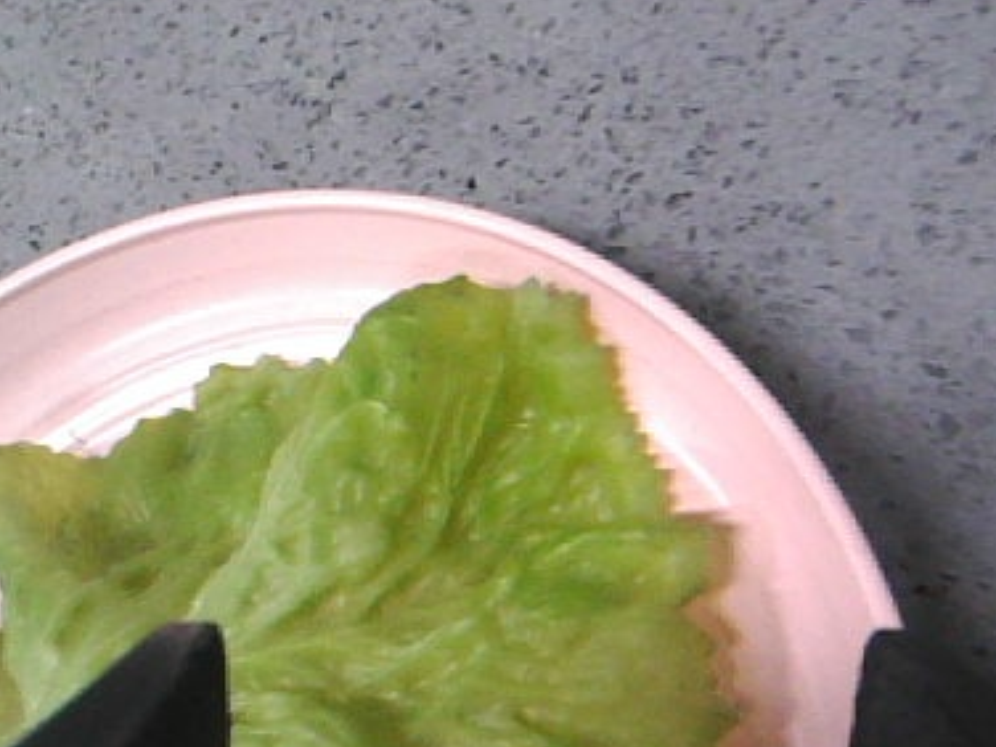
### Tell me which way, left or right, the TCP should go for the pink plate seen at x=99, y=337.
left

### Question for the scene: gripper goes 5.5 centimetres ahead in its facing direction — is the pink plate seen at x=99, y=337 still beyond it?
yes

